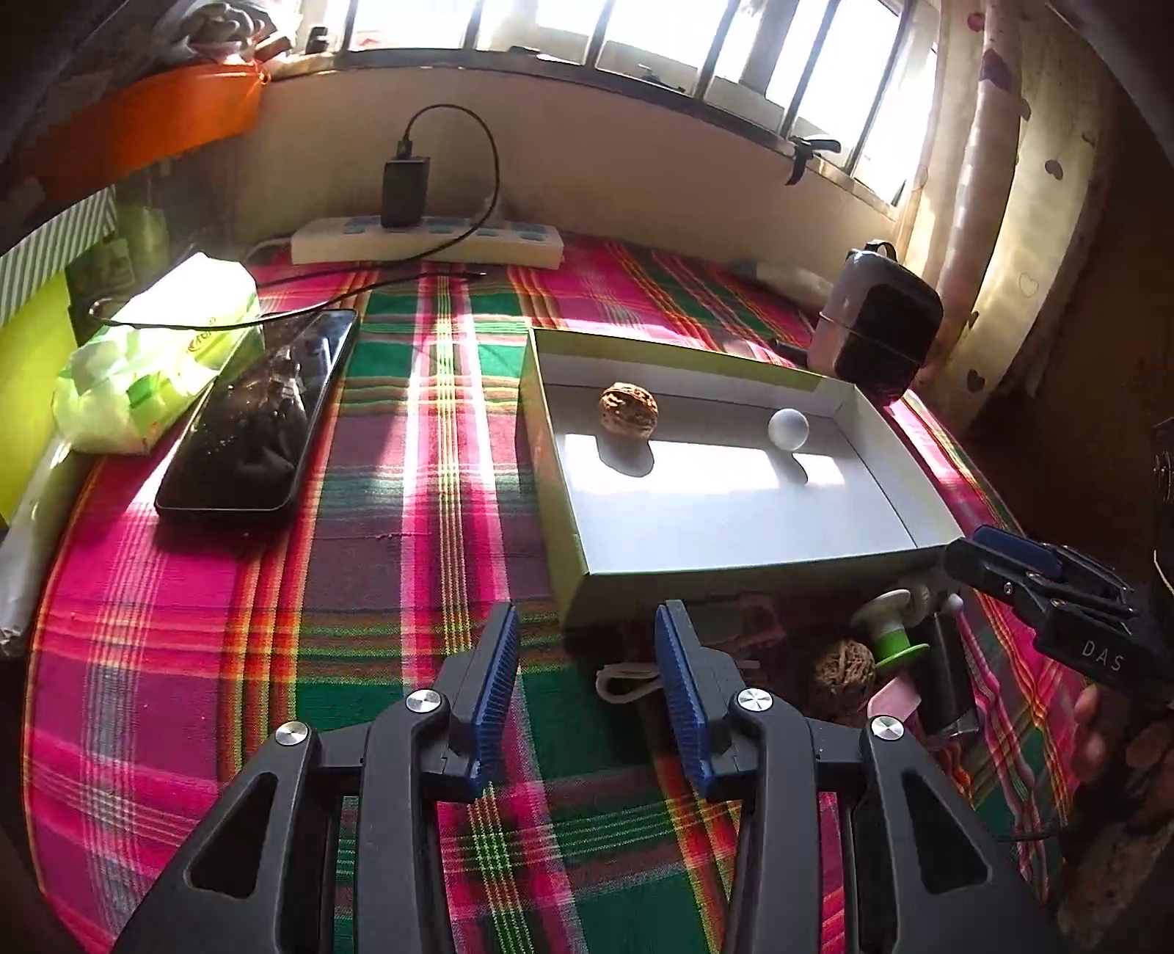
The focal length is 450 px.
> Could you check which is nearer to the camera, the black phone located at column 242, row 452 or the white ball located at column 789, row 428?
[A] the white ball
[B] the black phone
B
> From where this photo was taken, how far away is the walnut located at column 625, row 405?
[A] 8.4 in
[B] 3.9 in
A
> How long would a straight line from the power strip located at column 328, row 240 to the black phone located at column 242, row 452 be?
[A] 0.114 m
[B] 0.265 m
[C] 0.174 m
B
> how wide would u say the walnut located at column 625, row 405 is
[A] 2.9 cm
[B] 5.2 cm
A
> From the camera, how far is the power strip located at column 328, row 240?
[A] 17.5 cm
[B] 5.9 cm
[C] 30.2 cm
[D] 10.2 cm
C
